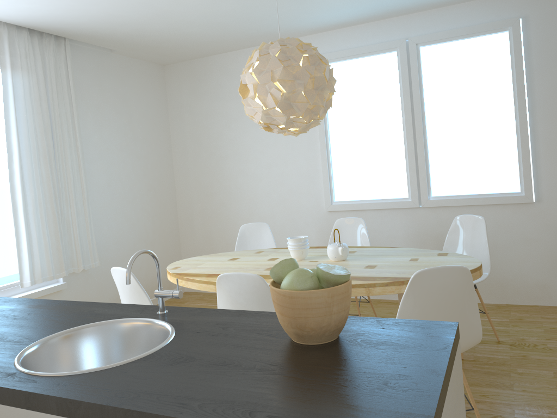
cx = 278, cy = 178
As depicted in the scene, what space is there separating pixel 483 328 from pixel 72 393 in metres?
3.49

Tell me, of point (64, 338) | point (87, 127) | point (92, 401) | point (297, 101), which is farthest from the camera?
point (87, 127)

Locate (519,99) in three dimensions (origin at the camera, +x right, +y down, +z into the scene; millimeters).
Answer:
(2055, -675, 4101)

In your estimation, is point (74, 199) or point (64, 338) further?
point (74, 199)

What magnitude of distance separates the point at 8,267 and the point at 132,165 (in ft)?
5.34

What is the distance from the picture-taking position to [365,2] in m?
4.06

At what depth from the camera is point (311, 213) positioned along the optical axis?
502 centimetres

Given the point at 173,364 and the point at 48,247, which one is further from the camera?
the point at 48,247

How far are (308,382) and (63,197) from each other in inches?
149

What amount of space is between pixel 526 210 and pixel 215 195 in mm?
3169

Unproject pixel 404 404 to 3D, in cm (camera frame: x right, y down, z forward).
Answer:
(22, 39, 84)

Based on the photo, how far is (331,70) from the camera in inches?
121

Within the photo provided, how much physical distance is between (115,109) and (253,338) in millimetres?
4181

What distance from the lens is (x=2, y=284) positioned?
382 centimetres

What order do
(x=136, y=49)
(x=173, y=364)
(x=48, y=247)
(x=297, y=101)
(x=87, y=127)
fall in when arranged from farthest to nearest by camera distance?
(x=136, y=49), (x=87, y=127), (x=48, y=247), (x=297, y=101), (x=173, y=364)

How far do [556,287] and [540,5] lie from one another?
7.84 feet

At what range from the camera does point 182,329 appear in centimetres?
135

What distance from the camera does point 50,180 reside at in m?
4.04

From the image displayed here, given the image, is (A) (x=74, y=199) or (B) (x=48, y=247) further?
(A) (x=74, y=199)

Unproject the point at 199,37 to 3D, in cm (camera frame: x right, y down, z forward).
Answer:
(-76, -137, 467)

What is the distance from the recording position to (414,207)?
4.52 metres

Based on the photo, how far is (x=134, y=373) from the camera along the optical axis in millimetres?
1070

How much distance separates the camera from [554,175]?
13.3ft
